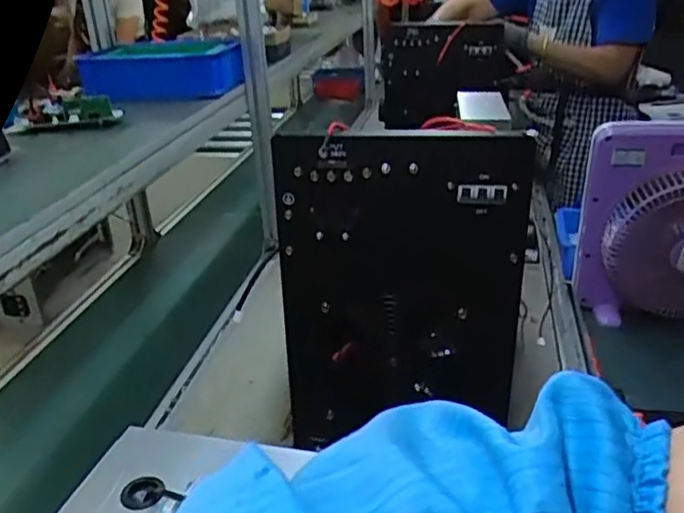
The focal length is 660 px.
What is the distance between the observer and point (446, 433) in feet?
0.822

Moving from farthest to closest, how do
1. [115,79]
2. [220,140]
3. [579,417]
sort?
[220,140] > [115,79] > [579,417]

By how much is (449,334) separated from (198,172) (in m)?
1.209

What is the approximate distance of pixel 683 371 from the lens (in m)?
1.019

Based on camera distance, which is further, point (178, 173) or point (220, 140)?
point (220, 140)

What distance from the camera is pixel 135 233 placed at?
1.504 m

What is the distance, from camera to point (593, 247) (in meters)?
1.111

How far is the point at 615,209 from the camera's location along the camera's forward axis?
3.422 ft

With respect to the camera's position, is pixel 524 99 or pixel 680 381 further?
pixel 524 99

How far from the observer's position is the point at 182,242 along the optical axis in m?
1.557

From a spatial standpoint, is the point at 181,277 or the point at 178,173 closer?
the point at 181,277

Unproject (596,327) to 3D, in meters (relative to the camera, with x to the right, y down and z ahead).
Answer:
(0.433, 0.121, 1.118)

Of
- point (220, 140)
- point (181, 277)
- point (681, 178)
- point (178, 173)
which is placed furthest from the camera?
point (220, 140)

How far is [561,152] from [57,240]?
125.2cm

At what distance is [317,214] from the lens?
734 millimetres

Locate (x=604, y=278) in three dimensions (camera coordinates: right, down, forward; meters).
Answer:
(0.446, 0.038, 1.119)

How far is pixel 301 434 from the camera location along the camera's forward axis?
0.892 meters

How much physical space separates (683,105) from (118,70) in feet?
5.248

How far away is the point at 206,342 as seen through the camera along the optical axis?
1.190 m

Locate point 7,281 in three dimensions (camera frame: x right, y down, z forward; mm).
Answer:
(-354, 26, 698)

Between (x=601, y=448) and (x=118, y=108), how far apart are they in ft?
3.331

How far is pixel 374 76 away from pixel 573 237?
1.216 metres

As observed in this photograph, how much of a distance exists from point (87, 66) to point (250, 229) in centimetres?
54.4
